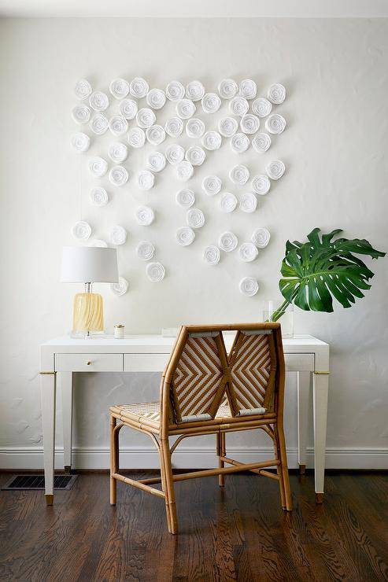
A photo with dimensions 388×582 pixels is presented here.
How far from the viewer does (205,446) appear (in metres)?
3.50

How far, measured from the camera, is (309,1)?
330 cm

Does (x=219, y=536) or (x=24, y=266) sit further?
(x=24, y=266)

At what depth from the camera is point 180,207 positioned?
3482mm

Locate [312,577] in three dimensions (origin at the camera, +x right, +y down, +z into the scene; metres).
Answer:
(0.42, 1.01, 2.15)

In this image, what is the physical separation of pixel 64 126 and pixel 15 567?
2328mm

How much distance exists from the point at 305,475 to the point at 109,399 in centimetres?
118

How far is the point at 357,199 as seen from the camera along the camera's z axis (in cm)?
347

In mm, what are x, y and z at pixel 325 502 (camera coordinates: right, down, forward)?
(634, 1020, 2941)

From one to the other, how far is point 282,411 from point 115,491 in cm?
87

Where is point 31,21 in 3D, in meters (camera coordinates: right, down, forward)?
(-0.93, -1.54, 3.49)

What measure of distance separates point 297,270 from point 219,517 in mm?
1275

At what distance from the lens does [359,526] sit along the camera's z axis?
8.56 feet

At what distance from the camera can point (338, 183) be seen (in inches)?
137

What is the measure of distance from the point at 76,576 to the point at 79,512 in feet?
2.11

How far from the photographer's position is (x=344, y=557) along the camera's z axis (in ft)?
7.58

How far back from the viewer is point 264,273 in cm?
348

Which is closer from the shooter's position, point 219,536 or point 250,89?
point 219,536

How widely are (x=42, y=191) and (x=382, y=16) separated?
218cm

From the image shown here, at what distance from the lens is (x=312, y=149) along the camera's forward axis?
3479 mm

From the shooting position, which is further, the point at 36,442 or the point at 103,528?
the point at 36,442
